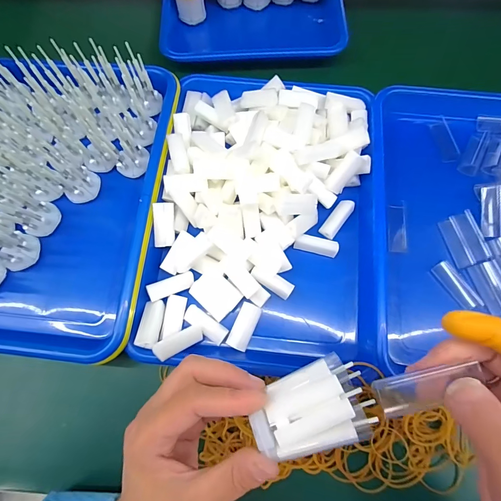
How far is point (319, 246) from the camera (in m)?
0.331
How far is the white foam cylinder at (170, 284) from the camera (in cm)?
31.6
